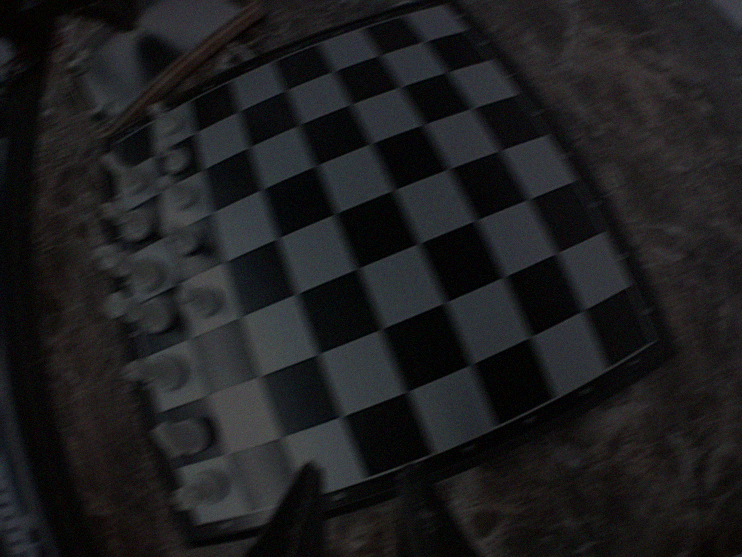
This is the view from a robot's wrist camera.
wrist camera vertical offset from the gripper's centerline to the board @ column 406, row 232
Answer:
2.4 centimeters up
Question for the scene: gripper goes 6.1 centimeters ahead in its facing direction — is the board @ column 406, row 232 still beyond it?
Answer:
Yes
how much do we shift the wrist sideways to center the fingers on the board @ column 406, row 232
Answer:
2.2 centimeters to the right
